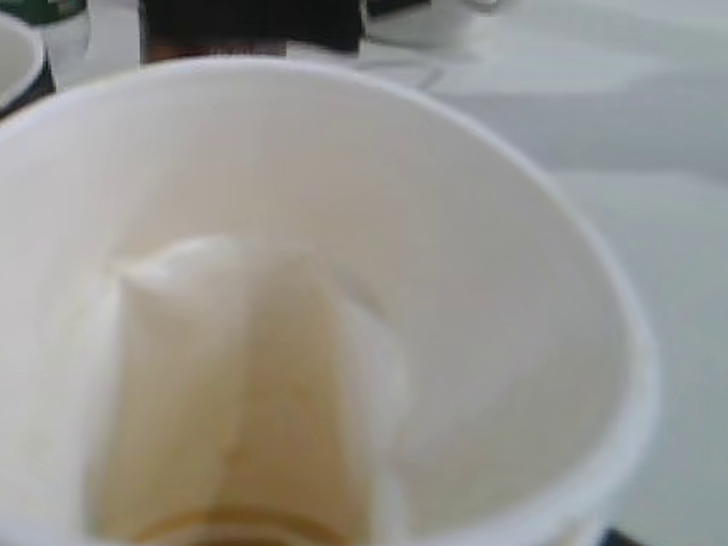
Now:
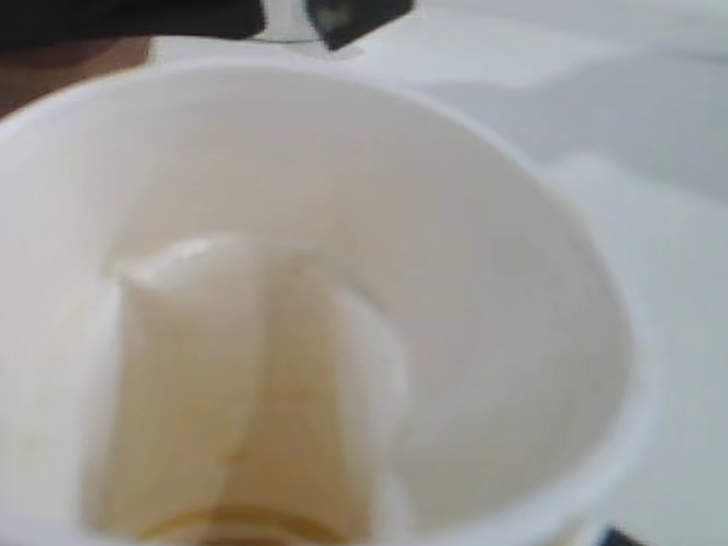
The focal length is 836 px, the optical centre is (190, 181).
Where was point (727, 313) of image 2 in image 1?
out of view
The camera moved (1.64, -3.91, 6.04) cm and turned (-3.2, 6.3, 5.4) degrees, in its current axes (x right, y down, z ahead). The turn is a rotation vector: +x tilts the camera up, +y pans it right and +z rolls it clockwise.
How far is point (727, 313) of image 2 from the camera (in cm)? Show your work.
Same point in image 1: out of view, so can't triangulate
Depth by eye ≈ 22.5 cm
